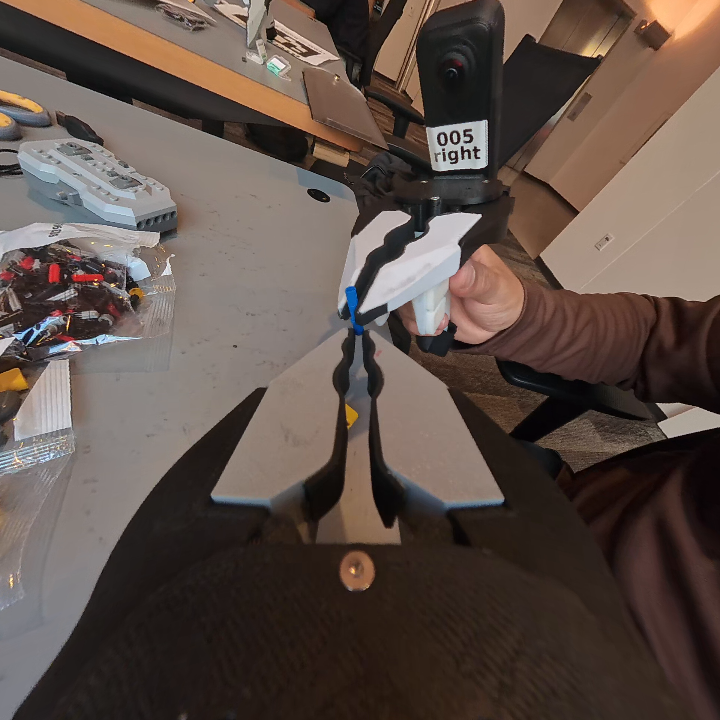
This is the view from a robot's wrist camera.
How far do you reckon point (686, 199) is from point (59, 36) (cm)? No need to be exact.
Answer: 292 cm.
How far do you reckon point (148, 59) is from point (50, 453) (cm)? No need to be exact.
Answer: 48 cm.
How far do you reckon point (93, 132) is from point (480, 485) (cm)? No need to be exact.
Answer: 46 cm.
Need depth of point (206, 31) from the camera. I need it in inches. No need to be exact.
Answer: 18 in.
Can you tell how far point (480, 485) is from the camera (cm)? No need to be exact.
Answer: 7 cm.
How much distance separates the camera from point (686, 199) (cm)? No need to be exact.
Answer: 189 cm.
